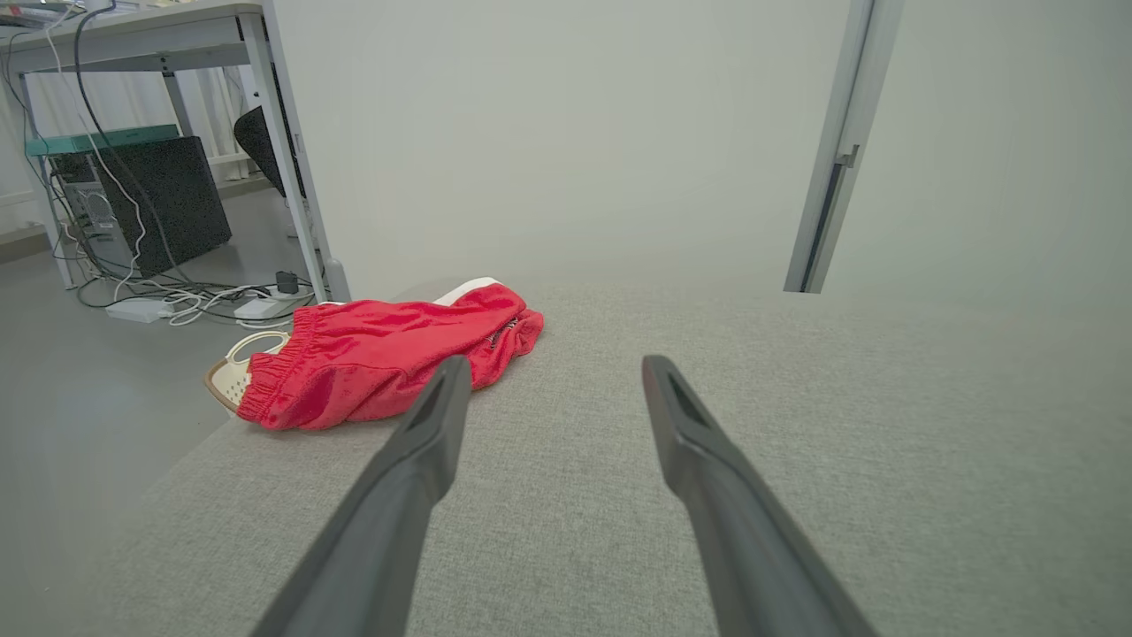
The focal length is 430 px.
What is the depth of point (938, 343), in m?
0.366
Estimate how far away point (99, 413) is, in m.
0.858
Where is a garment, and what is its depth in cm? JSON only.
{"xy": [379, 354], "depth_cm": 27.5}
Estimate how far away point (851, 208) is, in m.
0.712
